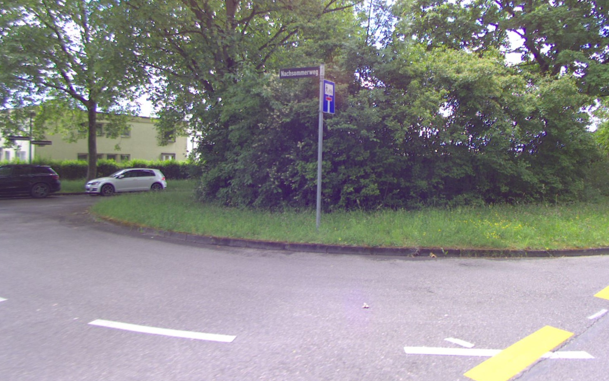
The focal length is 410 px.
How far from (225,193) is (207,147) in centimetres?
295

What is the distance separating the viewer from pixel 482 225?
7.74m

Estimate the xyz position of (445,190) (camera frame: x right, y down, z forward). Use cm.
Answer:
(386, 0, 1133)

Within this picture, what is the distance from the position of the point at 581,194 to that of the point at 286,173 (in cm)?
1004

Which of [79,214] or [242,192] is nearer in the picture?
[242,192]

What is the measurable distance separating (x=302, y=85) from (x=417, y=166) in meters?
3.49

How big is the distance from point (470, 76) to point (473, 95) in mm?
860

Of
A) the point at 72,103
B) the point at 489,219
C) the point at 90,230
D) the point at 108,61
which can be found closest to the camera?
the point at 489,219

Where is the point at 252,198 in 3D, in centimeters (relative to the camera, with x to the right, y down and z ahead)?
(-141, 19, 1143)

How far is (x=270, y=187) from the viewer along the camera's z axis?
1078 centimetres

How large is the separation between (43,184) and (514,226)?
21.3 m

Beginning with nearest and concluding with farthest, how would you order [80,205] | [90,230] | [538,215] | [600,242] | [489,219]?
[600,242]
[489,219]
[538,215]
[90,230]
[80,205]

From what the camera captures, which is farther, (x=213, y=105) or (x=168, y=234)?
(x=213, y=105)

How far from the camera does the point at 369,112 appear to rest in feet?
29.4

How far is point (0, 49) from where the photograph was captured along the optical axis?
18.5m

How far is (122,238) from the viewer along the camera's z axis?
8.89m

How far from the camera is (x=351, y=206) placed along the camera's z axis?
402 inches

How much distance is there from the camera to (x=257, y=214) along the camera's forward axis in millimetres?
9588

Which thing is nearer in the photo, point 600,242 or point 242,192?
point 600,242

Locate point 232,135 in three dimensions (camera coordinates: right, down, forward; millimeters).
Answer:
(-1981, -1456, 11432)

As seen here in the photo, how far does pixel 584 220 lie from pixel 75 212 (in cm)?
1532

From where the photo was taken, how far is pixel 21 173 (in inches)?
801

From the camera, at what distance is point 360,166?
9971 millimetres
